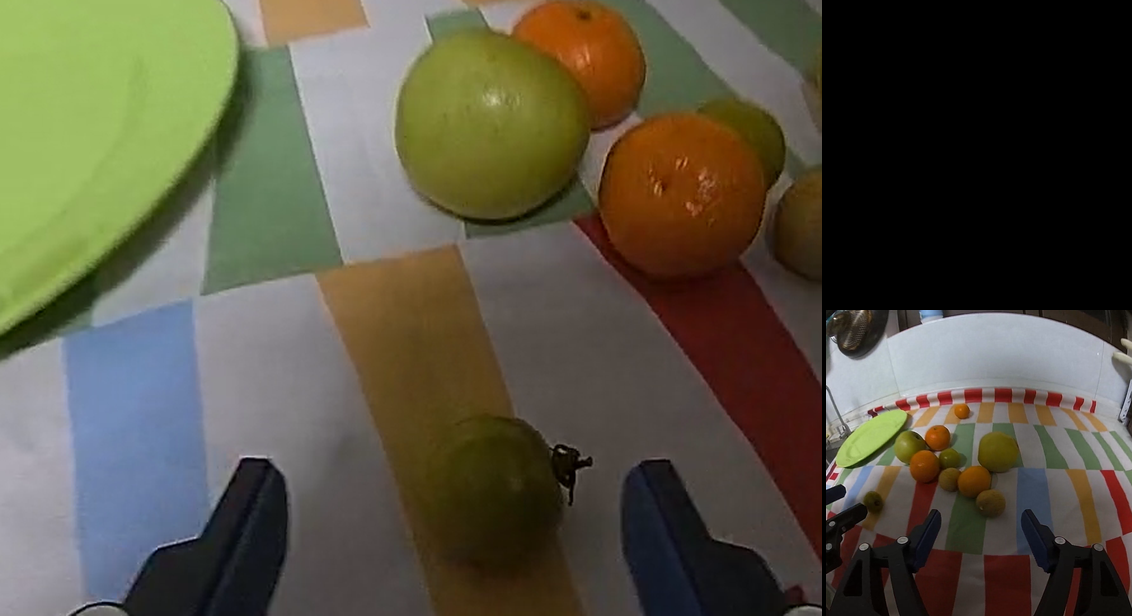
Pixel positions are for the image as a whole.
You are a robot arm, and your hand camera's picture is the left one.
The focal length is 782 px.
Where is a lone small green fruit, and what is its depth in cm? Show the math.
Location: (496, 489)
Edge pixels: (426, 458), (556, 528)
Apparent size = sqrt((556 - 426)^2 + (528 - 458)^2) = 148 px
Physical size: about 2.7 cm
Depth = focal length * physical size / apparent size = 782 * 2.7 / 148 = 14.3 cm
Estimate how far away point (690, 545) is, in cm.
9.0
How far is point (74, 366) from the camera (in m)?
0.180
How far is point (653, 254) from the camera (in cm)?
17.8
